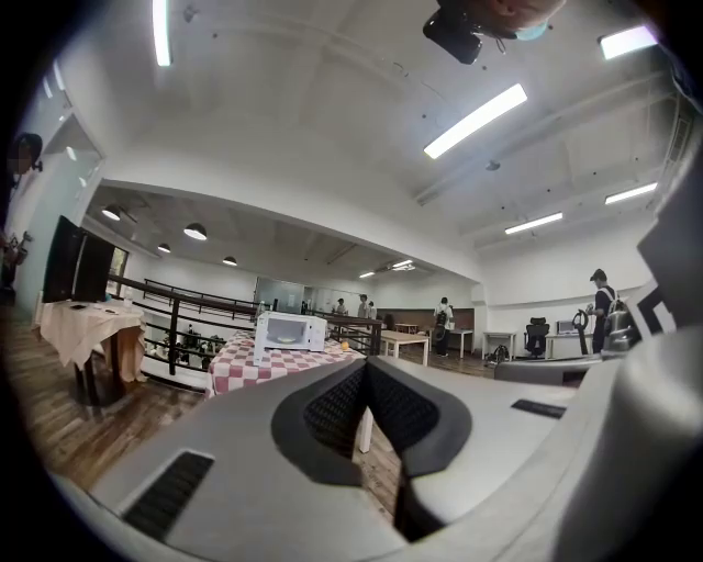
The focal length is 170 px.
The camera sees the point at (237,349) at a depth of 82.7 centimetres.
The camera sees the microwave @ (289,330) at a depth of 114.2 centimetres.
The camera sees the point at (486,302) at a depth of 421.3 centimetres.
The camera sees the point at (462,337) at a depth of 425.5 centimetres.
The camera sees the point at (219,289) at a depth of 431.9 centimetres.
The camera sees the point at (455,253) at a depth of 371.8 centimetres.
